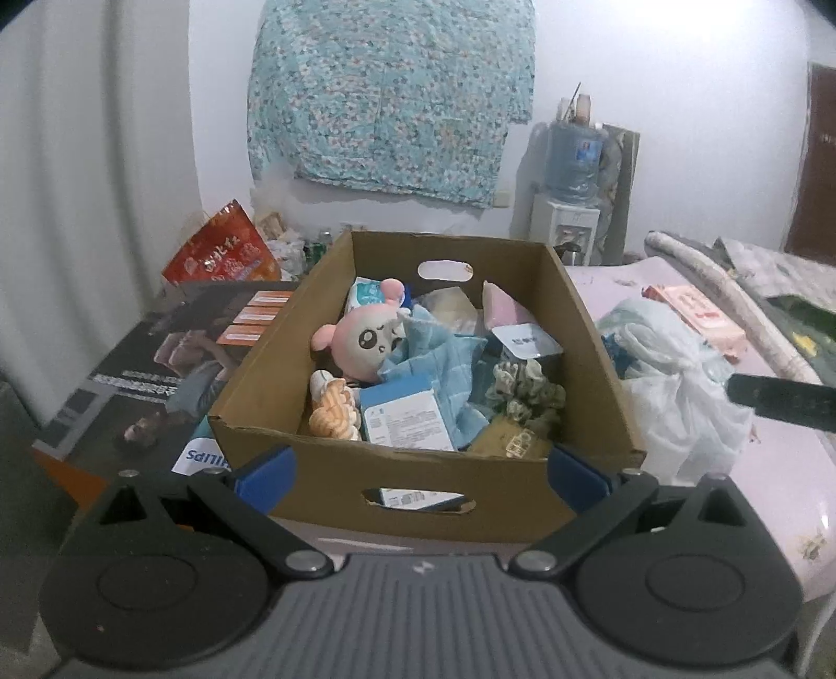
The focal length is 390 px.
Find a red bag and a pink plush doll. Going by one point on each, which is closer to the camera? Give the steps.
Red bag: at (228, 248), depth ≈ 130.9 cm
Pink plush doll: at (364, 336), depth ≈ 39.0 cm
Depths: 39.0 < 130.9
Closer: pink plush doll
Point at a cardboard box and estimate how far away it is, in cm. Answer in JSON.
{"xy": [259, 413], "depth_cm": 29.5}
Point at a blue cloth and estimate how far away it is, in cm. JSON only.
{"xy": [372, 95], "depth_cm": 148.0}
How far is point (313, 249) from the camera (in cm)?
169.1
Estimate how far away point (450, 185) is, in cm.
176.4
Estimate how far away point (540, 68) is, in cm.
143.1
